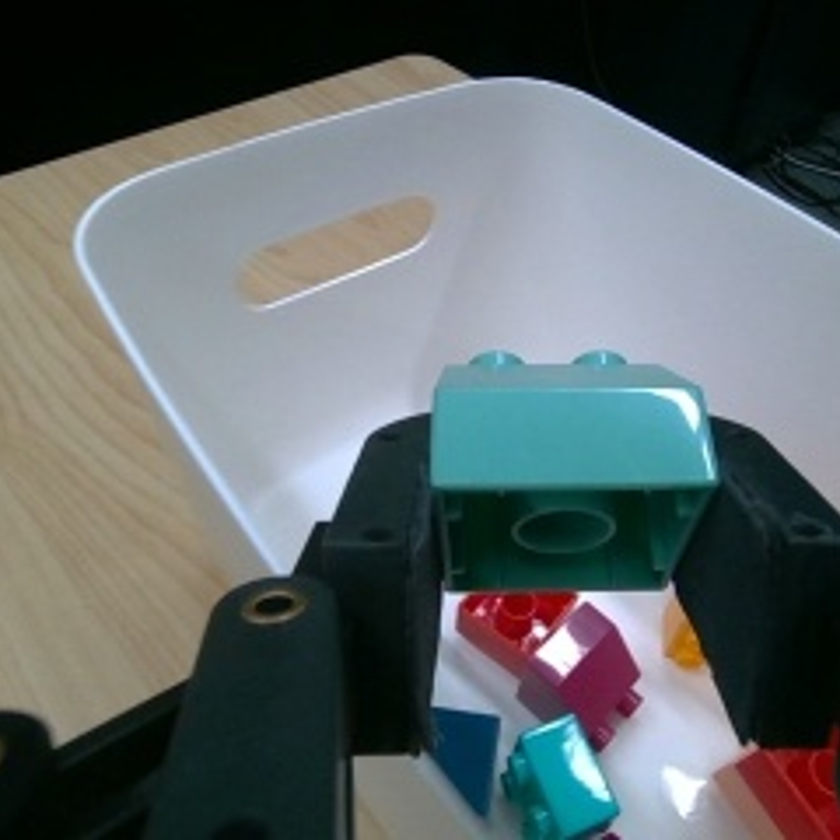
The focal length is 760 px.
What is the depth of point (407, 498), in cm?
8.1
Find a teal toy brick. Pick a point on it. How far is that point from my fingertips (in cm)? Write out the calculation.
Where the fingertips would meet: pixel (556, 464), depth ≈ 11.2 cm
Teal toy brick: pixel (572, 446), depth ≈ 8.6 cm
Forward = object depth - fingertip depth = 8.6 - 11.2 = -2.6 cm
Right of the fingertips ≈ 0.0 cm
Down from the fingertips ≈ -0.4 cm
Straight-line distance = √(forward² + right² + down²) = √((-2.6)² + 0.0² + (-0.4)²) = 2.6 cm
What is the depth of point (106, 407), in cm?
34.9
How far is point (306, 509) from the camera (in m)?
0.317
